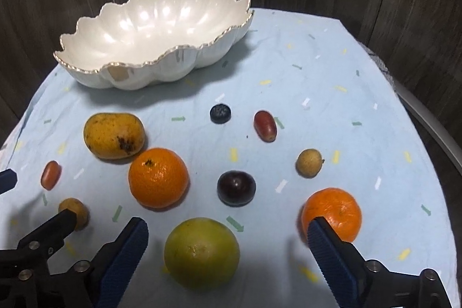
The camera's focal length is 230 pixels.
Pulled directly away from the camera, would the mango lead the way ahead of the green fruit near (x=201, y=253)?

Yes.

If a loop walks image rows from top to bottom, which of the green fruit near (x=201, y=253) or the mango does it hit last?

The green fruit.

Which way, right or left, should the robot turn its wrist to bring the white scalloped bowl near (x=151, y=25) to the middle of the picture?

Left.

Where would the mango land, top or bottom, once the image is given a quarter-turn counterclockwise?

Bottom.

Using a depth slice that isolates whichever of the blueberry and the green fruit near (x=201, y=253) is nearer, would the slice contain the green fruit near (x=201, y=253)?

Yes.

